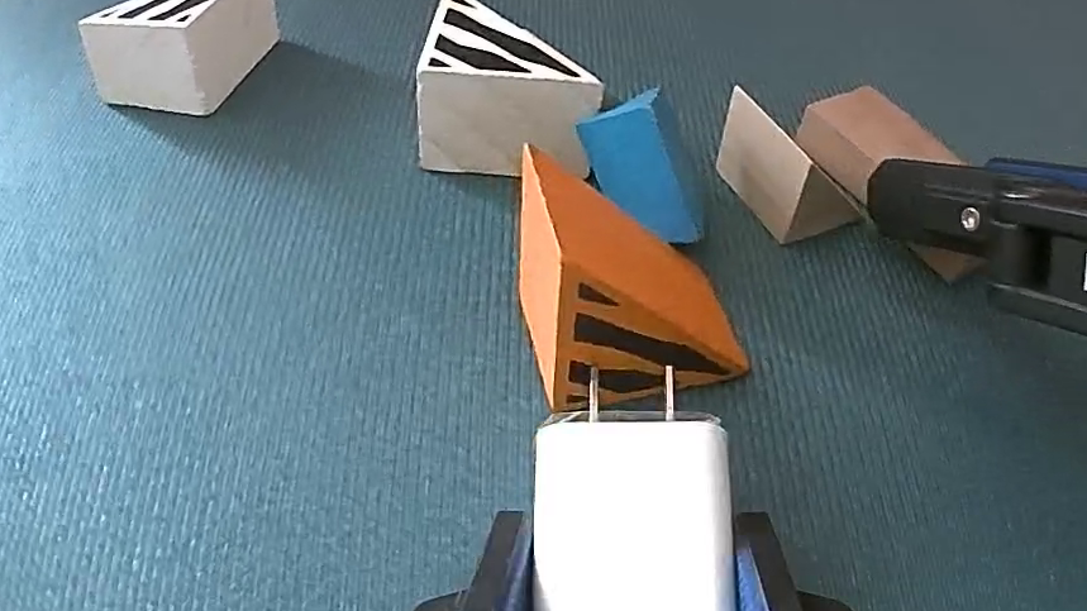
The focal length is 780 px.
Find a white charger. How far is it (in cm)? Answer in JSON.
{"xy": [632, 524], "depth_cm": 11.1}
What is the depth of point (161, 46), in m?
0.168
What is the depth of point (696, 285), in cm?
15.9
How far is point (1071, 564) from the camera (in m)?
0.141
